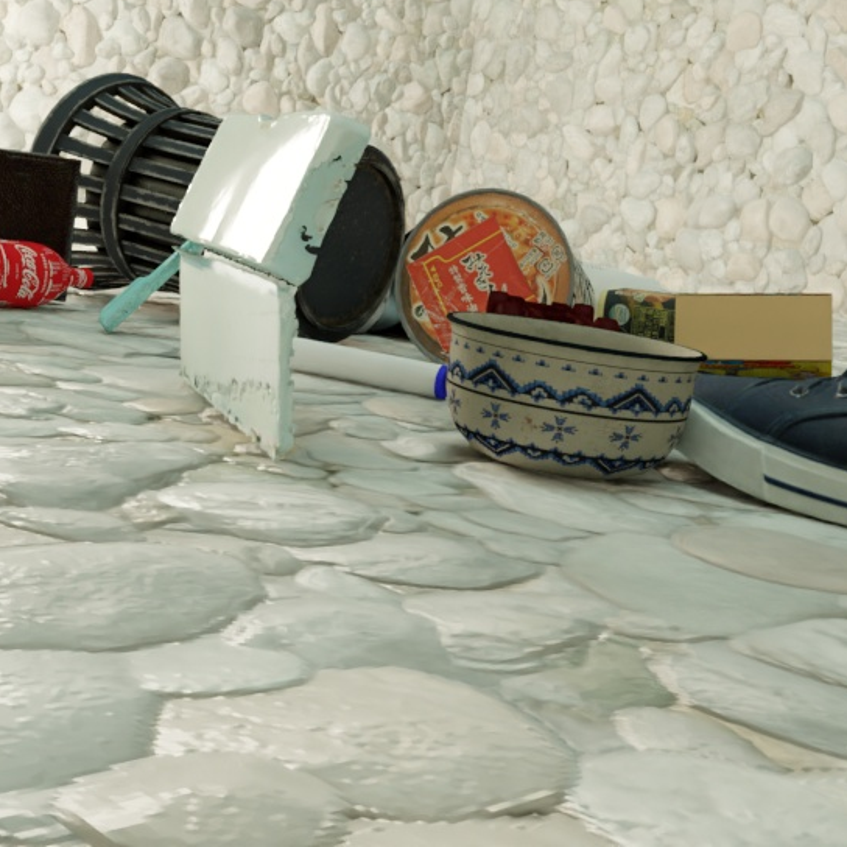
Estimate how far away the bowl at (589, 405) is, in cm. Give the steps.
Opposite edges: (446, 377), (688, 414)
Real size ≈ 10.8 cm
Apparent size = √((688 - 446)² + (414 - 377)²) = 245 px
Focal length ≈ 1430 px
Distance = focal length · real size / apparent size = 1430 · 10.8 / 245 = 63.0 cm
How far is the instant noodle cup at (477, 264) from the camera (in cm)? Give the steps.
Opposite edges: (398, 304), (566, 238)
Real size ≈ 12.4 cm
Apparent size = √((566 - 398)² + (304 - 238)²) = 180 px
Distance = focal length · real size / apparent size = 1430 · 12.4 / 180 = 98.5 cm
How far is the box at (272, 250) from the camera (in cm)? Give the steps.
Opposite edges: (345, 115), (260, 448)
Real size ≈ 14.7 cm
Apparent size = √((345 - 260)² + (448 - 115)²) = 344 px
Distance = focal length · real size / apparent size = 1430 · 14.7 / 344 = 61.1 cm
